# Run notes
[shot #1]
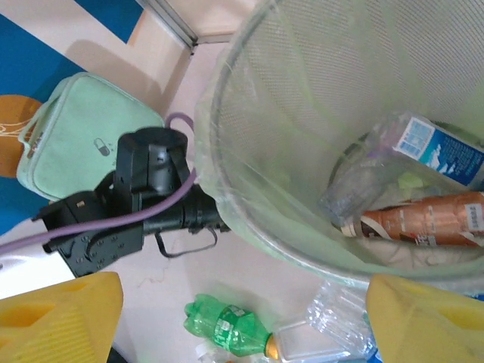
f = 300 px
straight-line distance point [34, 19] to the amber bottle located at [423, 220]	0.717 m
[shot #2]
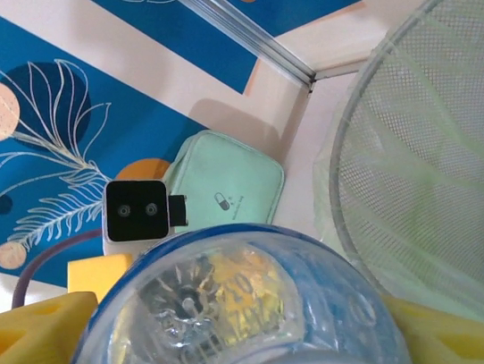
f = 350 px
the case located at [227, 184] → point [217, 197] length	0.033 m
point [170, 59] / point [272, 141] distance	0.313 m
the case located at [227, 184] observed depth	0.705 m
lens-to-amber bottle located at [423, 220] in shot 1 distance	0.334 m
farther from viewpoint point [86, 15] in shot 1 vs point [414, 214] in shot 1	point [86, 15] in shot 1
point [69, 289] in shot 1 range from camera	0.078 m
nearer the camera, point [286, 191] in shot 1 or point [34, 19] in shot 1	point [286, 191] in shot 1
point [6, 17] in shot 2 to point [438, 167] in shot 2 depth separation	0.232 m
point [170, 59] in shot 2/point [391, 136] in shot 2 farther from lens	point [170, 59] in shot 2
